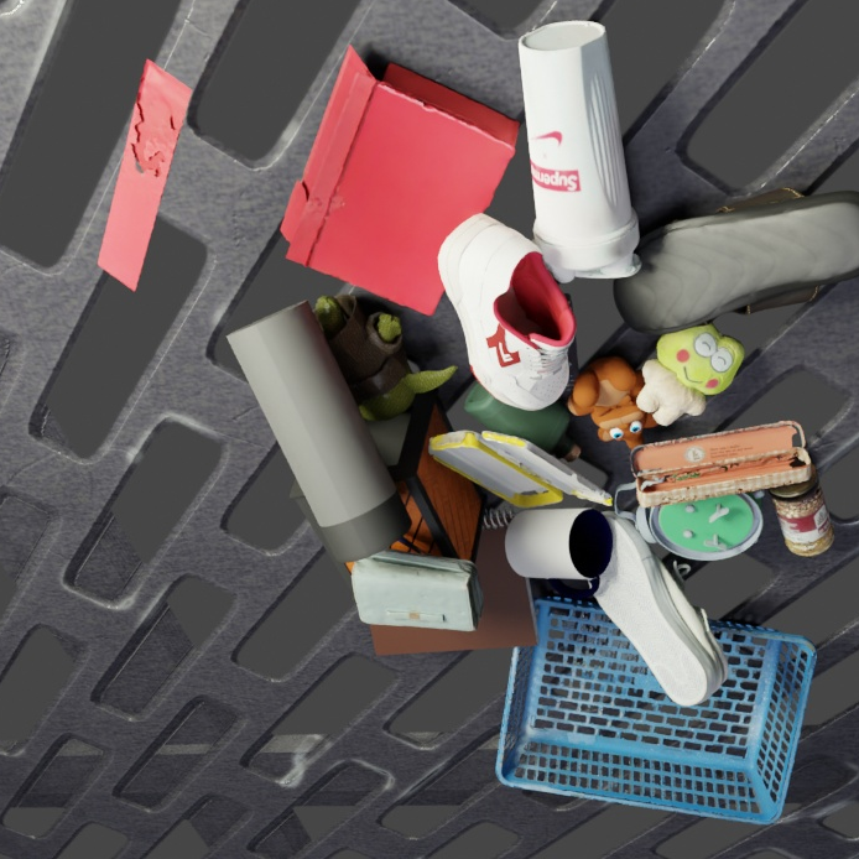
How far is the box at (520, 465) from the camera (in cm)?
121.6
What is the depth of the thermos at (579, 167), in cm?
98.7
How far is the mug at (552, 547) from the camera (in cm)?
130.0
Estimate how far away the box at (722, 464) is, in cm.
119.4
